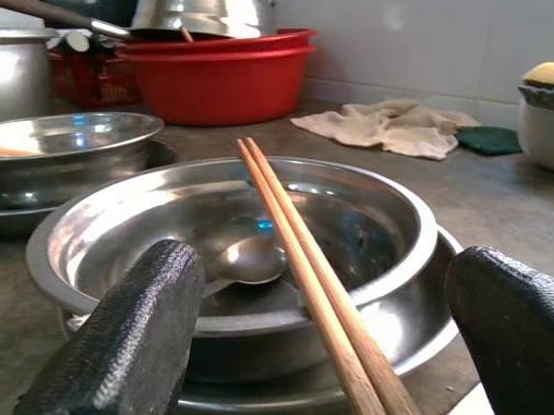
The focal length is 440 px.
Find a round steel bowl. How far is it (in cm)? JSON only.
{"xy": [201, 3], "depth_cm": 55.1}
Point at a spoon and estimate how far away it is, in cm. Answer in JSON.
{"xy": [252, 261], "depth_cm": 23.6}
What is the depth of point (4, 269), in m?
0.250
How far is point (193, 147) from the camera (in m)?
0.496
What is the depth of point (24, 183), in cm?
29.0
